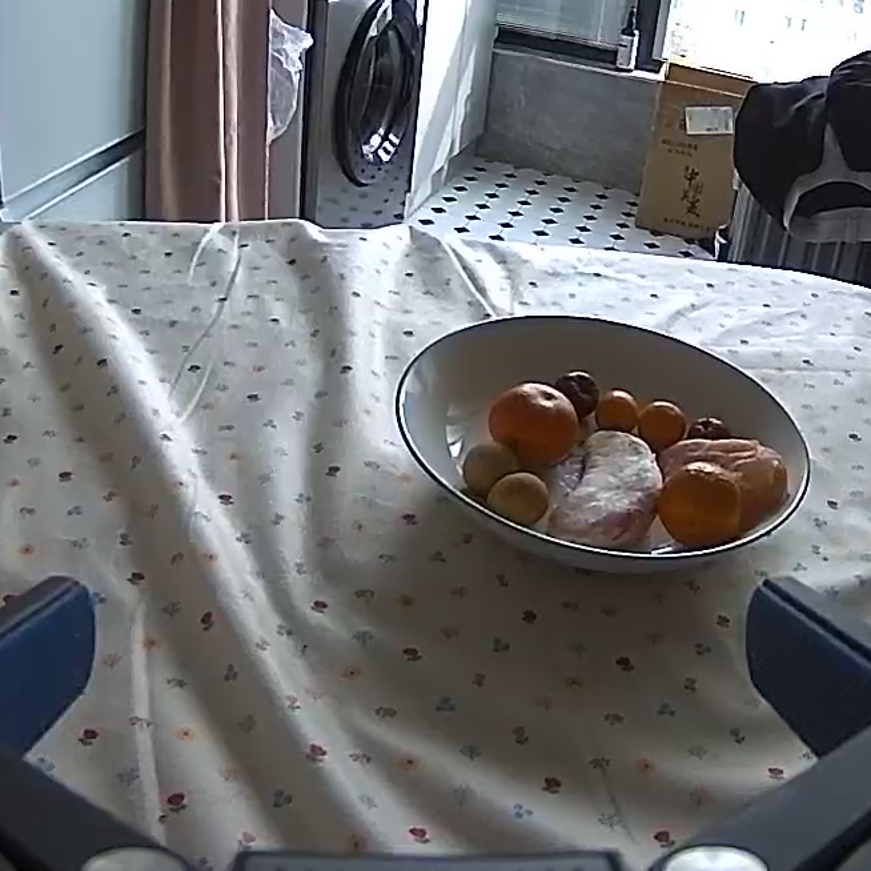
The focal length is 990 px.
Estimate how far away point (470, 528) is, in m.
0.466
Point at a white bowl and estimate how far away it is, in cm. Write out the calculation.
Position in the image: (448, 389)
Edge pixels: (397, 394), (802, 495)
Size in pixels = √((802 − 397)² + (495 − 394)²) = 417 px
True size ≈ 20.7 cm
Distance = focal length × true size / size in pixels = 990 × 20.7 / 417 = 49.1 cm
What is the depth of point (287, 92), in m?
1.765
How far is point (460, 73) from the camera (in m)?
2.779
